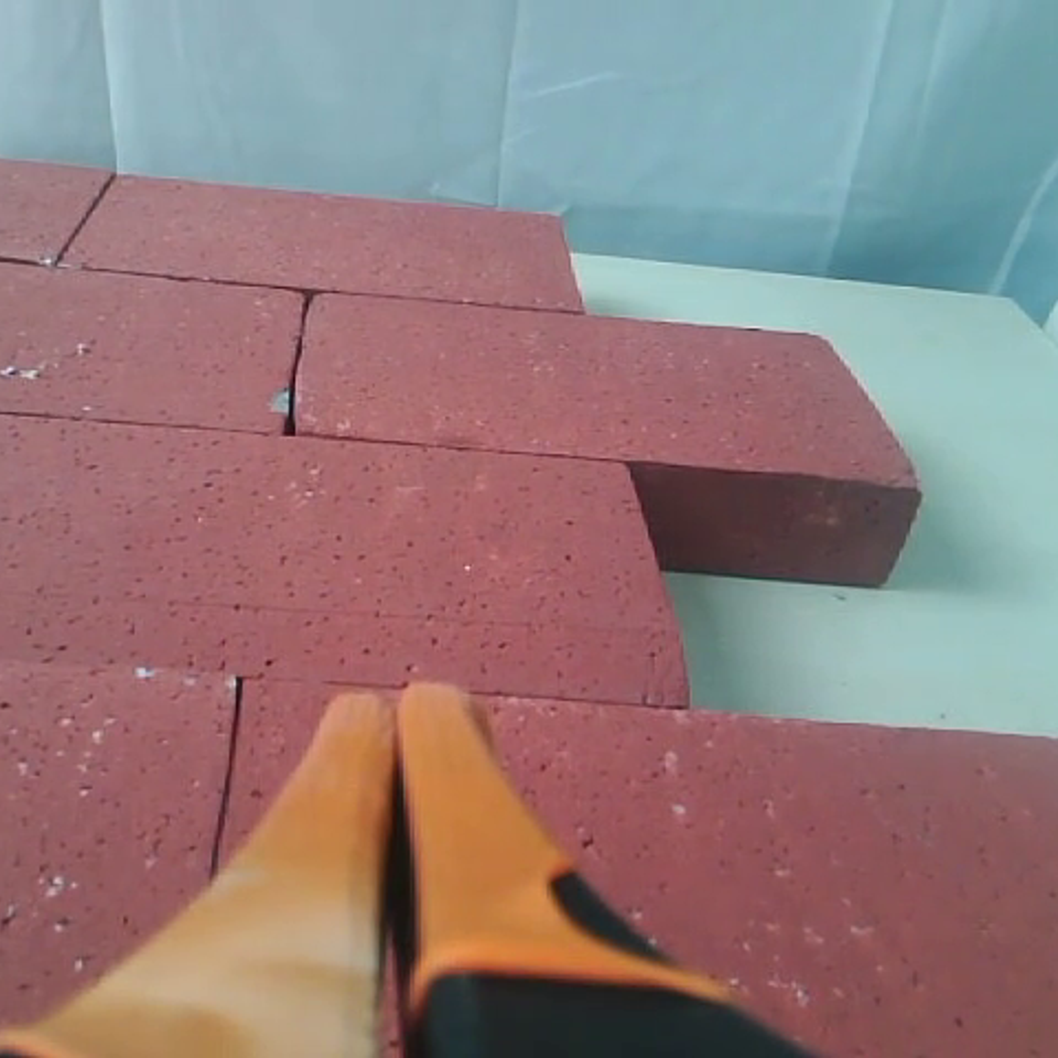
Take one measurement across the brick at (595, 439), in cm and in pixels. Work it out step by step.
True span ≈ 23.2 cm
Endpoints: (296, 413), (910, 467)
Span in pixels = √((910 - 296)² + (467 - 413)²) = 616 px
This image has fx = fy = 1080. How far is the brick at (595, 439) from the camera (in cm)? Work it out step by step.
Distance = focal length × true span / span in pixels = 1080 × 23.2 / 616 = 40.7 cm
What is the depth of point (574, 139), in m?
0.65
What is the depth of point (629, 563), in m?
0.35
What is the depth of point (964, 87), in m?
0.62
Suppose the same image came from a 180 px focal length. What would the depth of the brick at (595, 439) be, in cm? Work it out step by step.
Distance = focal length × true span / span in pixels = 180 × 23.2 / 616 = 6.8 cm
